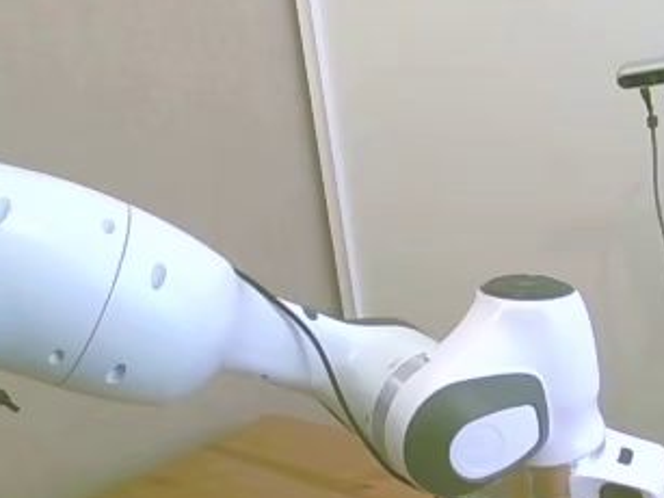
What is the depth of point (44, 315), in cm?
43.1
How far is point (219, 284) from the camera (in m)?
0.479
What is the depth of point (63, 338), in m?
0.440
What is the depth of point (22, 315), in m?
0.428
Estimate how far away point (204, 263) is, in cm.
47.5
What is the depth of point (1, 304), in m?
0.422
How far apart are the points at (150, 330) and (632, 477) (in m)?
0.369
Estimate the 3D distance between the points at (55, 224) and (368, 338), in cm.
27.8
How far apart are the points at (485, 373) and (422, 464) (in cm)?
7.4
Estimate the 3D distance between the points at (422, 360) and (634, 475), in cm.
18.2
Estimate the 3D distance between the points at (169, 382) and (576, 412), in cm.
29.4
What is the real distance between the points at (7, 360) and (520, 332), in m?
0.320
